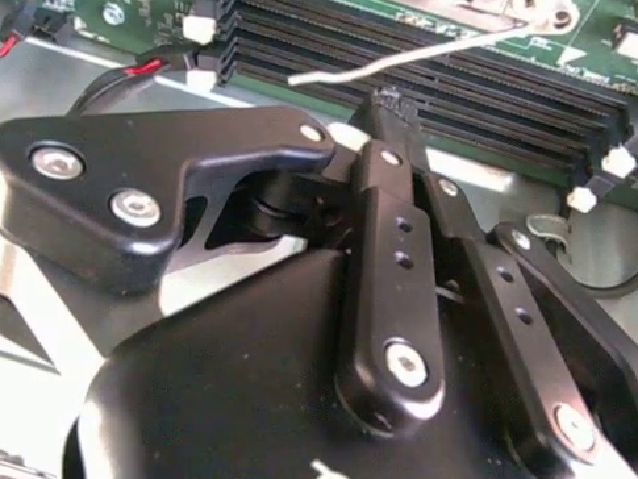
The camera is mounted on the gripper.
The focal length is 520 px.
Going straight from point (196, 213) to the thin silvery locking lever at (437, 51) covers 3.8 inches.
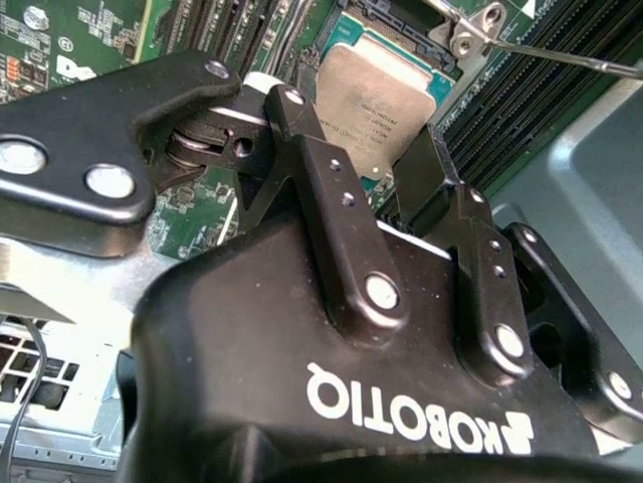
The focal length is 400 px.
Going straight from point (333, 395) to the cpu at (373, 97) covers 4.7 inches.
